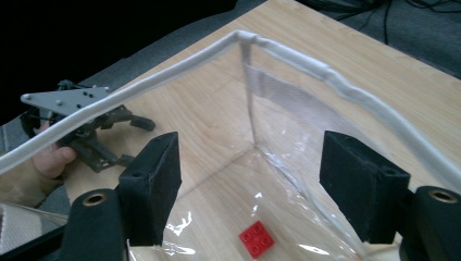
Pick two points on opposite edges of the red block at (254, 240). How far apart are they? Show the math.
Real size ≈ 2.9 cm
Opposite edges: (246, 247), (266, 232)
Size in the image = √((266 − 246)² + (247 − 232)²) = 25 px
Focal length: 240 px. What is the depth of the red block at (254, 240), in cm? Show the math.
Distance from the camera = focal length × real size / size in the image = 240 × 2.9 / 25 = 27.8 cm
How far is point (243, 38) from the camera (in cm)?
17.9
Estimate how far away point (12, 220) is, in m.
0.177
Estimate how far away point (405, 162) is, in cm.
31.6
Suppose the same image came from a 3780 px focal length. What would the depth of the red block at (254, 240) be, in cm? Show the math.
Distance from the camera = focal length × real size / size in the image = 3780 × 2.9 / 25 = 438.5 cm
